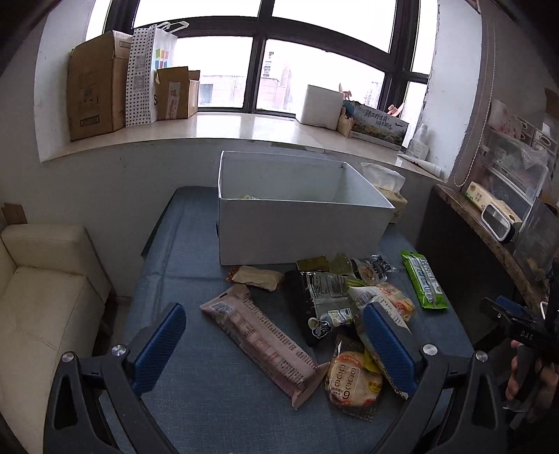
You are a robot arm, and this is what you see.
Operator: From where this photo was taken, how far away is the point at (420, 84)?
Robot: 66.5 centimeters or so.
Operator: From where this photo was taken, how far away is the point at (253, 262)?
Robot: 34.2 centimeters or so.
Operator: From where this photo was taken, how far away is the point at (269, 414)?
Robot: 17.8 centimeters or so.
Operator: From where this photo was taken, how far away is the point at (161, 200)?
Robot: 52.8 centimeters or so.
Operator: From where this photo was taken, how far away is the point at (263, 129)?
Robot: 59.5 centimeters or so.
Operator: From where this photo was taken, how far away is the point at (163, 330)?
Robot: 8.1 centimeters or so.
